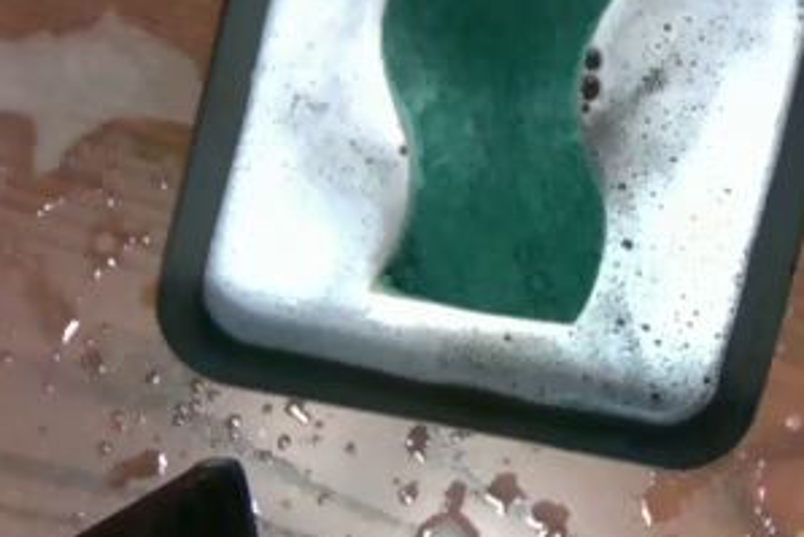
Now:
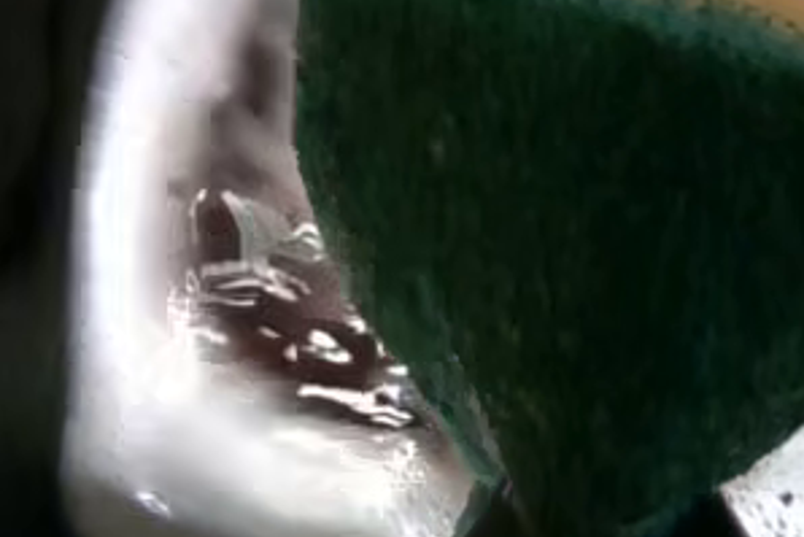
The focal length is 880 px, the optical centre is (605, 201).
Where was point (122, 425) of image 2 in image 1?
[247, 244]
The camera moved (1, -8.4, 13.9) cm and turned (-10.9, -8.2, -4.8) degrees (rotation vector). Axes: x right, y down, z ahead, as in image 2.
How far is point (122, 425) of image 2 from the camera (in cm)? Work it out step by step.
Match in image 1: (247, 244)
Lens distortion: small
Corrected for the turn = (247, 244) rotated by (10.9, 8.2, 4.8) degrees = (388, 53)
Shift in y = 53 - 425 = -372 px
Pixels from centre = 53 - 201 = -148 px
Depth = (focal length * move down - pixels from centre * move ahead) / shift = (880 * (-8.4) - (-148) * 13.9) / (-372) = (-7392 - (-2057.2)) / (-372) = -5334.8 / (-372) = 14.3 cm
